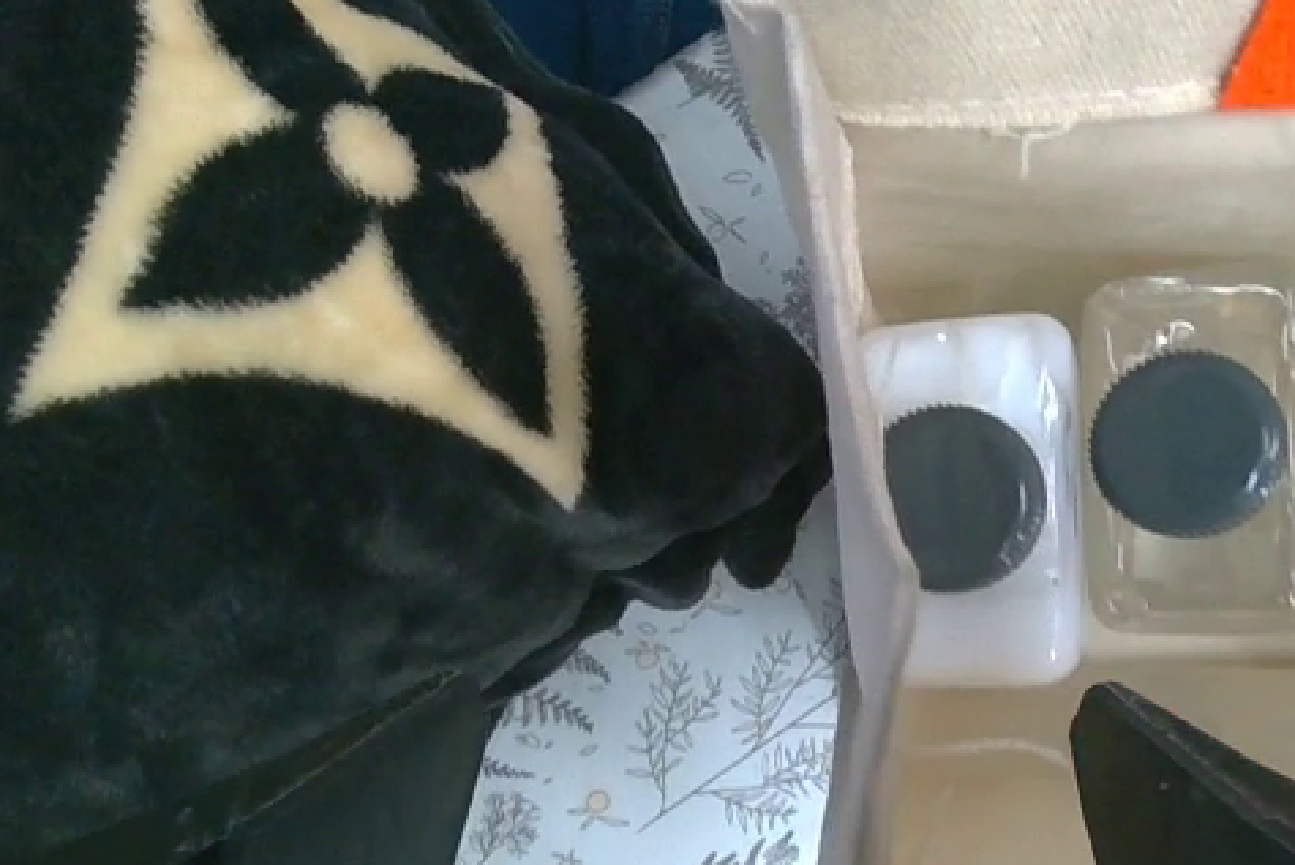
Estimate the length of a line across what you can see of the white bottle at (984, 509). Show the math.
True span ≈ 7.2 cm
Endpoints: (966, 321), (1002, 682)
Span in the image = sqrt((1002 - 966)^2 + (682 - 321)^2) = 363 px
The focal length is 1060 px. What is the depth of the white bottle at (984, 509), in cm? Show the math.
Depth = focal length * true span / span in the image = 1060 * 7.2 / 363 = 21.0 cm
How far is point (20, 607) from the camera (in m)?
0.199
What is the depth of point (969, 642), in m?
0.210
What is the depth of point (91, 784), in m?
0.225
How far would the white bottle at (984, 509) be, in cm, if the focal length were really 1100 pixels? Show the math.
Depth = focal length * true span / span in the image = 1100 * 7.2 / 363 = 21.8 cm
